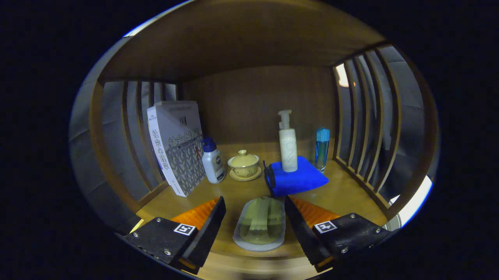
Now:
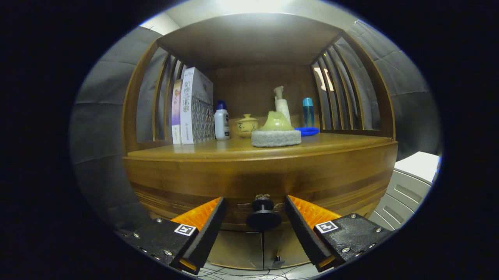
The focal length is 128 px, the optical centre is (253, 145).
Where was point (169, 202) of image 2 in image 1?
out of view
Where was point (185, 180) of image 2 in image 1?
out of view
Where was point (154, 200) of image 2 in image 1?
out of view
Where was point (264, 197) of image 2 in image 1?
out of view
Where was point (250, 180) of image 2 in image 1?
out of view
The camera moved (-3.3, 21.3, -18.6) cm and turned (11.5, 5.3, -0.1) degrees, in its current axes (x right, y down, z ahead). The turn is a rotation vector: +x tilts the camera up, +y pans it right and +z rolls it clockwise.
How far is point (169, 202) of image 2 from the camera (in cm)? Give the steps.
Match in image 1: out of view, so can't triangulate
Depth ≈ 14.9 cm
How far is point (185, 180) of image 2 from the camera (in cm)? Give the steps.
Match in image 1: out of view, so can't triangulate
Depth ≈ 14.3 cm
